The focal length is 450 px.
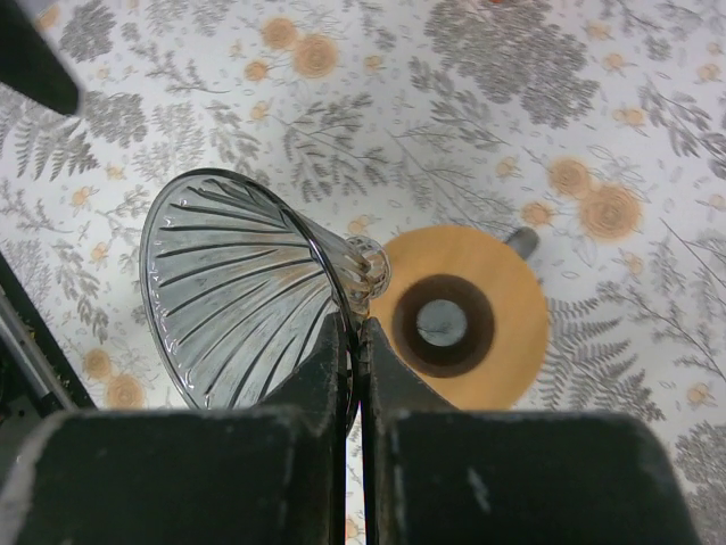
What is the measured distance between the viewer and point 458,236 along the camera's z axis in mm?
263

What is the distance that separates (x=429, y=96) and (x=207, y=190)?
0.28 metres

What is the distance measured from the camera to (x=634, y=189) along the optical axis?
34.8cm

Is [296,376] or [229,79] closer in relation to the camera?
[296,376]

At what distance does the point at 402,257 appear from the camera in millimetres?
268

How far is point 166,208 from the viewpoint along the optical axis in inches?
6.31

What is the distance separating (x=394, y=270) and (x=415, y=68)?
0.20 m

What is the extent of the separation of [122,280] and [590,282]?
410mm

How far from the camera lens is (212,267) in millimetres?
187

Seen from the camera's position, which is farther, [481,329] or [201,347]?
[481,329]

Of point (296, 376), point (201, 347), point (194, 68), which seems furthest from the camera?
point (194, 68)

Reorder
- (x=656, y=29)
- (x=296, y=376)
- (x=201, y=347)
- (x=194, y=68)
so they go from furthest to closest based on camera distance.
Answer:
(x=194, y=68) > (x=656, y=29) > (x=201, y=347) > (x=296, y=376)

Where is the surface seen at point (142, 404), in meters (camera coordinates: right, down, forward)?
(-0.204, 0.122, 0.408)

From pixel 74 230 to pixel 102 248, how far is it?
3.6 centimetres

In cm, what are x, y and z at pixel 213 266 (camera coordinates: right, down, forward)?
(-6.3, -0.2, 18.7)

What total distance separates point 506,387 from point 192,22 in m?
0.41

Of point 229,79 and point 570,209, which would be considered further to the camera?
point 229,79

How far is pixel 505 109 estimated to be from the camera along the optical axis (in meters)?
0.36

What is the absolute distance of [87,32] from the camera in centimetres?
42.8

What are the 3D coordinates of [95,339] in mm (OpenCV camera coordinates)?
(-254, 64, 418)

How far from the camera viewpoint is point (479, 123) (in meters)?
0.37

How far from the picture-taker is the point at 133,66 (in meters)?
0.42

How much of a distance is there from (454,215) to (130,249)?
0.30 m
